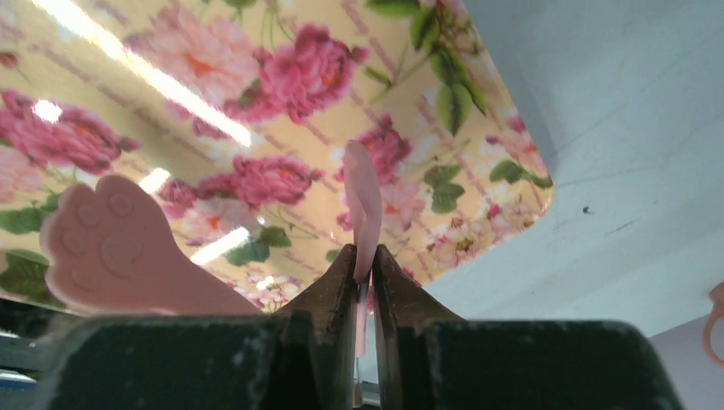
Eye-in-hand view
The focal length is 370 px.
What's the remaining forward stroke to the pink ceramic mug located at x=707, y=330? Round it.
Still 6 cm.
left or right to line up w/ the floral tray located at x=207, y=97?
Left for the floral tray located at x=207, y=97.
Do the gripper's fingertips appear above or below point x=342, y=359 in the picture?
The gripper's fingertips appear above point x=342, y=359 in the picture.
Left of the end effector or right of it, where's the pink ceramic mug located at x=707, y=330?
Right, no doubt.
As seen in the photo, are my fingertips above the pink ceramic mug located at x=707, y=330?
Yes.
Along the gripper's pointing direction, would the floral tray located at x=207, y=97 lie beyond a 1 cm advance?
yes
